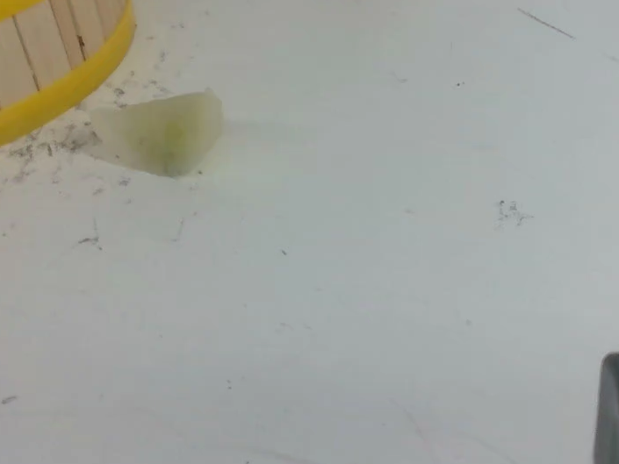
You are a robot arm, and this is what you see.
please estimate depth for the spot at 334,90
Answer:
Depth: 38cm.
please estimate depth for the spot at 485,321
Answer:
Depth: 27cm.
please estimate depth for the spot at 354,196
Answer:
Depth: 32cm.
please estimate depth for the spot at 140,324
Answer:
Depth: 28cm.
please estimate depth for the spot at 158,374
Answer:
Depth: 27cm.
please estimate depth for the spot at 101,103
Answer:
Depth: 38cm.
